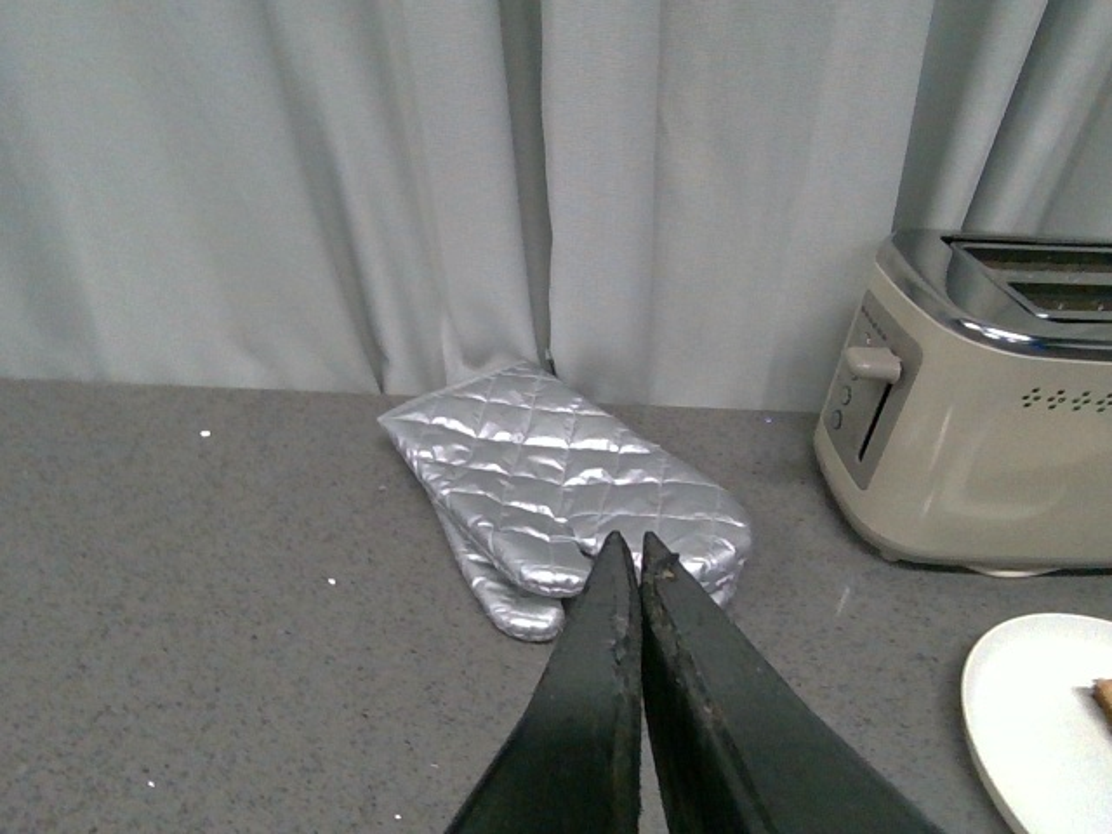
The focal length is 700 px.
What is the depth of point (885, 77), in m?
0.460
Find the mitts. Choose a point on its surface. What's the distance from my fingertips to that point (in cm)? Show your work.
Where the fingertips would meet: at (625, 553), depth ≈ 10.2 cm
Mitts: at (556, 489), depth ≈ 48.8 cm
Forward = object depth − fingertip depth = 48.8 − 10.2 = 38.6 cm
Right of the fingertips ≈ -0.9 cm
Down from the fingertips ≈ 2.5 cm
Straight-line distance = √(forward² + right² + down²) = √(38.6² + (-0.9)² + 2.5²) = 38.7 cm
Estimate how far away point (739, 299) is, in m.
0.572
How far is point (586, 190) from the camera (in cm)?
49.8
